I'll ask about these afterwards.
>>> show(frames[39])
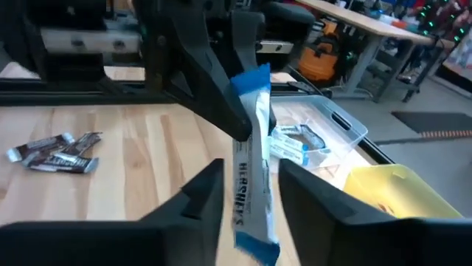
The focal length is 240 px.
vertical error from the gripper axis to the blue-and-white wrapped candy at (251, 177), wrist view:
0.1 inches down
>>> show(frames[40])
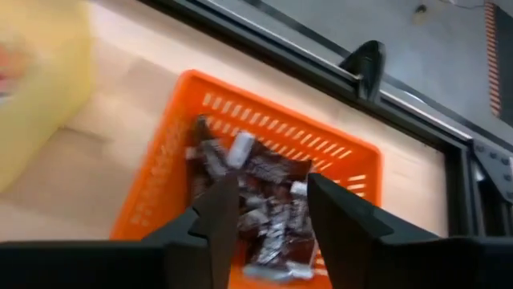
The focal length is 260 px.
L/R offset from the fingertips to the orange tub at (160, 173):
2.7 inches left
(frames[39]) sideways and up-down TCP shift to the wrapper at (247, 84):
0.2 inches left and 1.4 inches up
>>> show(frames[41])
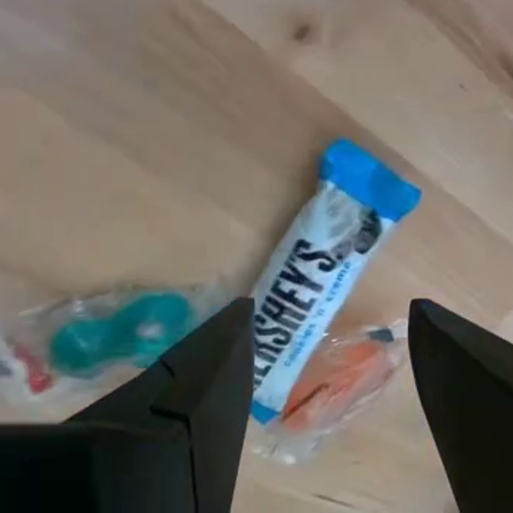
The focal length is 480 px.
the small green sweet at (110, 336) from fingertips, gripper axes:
2.7 inches left, 0.9 inches down and 1.3 inches forward
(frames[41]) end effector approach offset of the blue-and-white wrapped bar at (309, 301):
1.4 inches
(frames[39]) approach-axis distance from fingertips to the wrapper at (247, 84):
0.9 inches
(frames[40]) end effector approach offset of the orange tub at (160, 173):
1.9 inches
